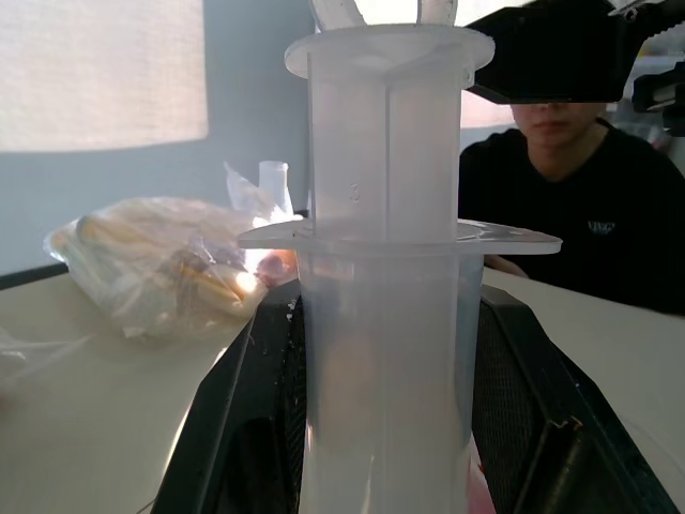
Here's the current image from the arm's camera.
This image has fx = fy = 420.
Question: Which is closer to the camera if you compare the surface at (628, 77) and the surface at (362, 78)?
Answer: The surface at (362, 78)

Question: What's the straight distance from the surface at (414, 472) over to the surface at (28, 133)? Roughly is fine.
Answer: 833 mm

Question: What's the distance from my viewpoint to the surface at (414, 472)? Roughly is fine.
Answer: 86 mm

Question: What's the camera's distance to the surface at (523, 306)? Roughly is fine.
Answer: 78 mm

Question: depth of the surface at (392, 251)
Roughly is fine.
Answer: 74 mm

Question: What's the z-distance of the surface at (406, 56) from the camera? Roughly is fine.
Answer: 71 mm

Question: What's the depth to the surface at (28, 133)? Roughly is fine.
Answer: 680 mm

